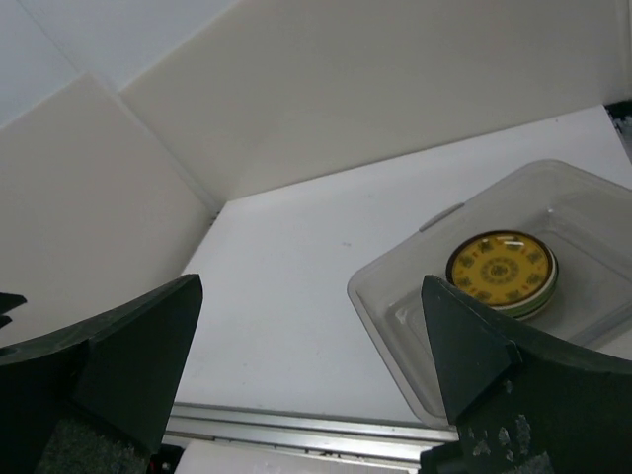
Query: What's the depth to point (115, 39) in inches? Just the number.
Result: 40.5
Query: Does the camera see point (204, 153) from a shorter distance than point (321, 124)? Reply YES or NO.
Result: NO.
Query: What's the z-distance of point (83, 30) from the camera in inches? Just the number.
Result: 40.4
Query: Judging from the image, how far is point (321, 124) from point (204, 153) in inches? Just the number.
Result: 16.4
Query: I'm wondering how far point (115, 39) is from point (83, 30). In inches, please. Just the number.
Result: 3.5
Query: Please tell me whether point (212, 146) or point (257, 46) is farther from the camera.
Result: point (212, 146)
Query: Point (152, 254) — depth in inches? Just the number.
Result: 45.0
